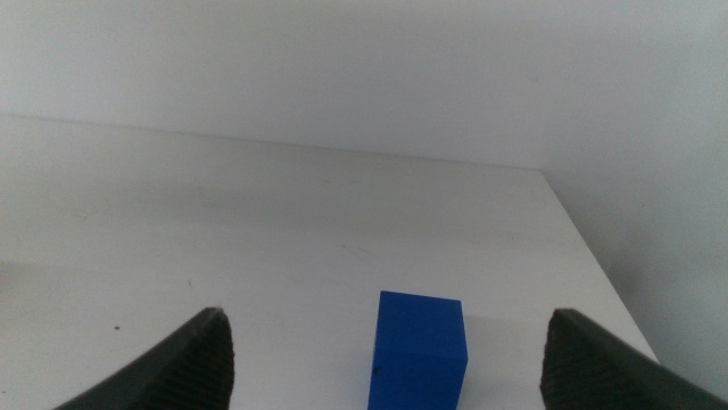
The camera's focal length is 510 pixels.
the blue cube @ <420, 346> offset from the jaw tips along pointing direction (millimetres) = 126
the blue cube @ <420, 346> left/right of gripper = right
